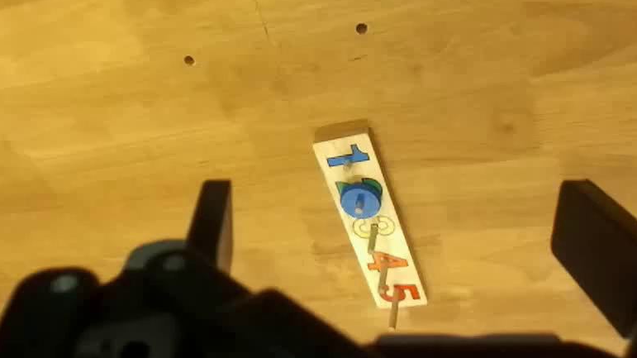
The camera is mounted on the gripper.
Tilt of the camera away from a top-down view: 38 degrees
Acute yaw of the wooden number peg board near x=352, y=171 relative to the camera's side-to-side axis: 71 degrees
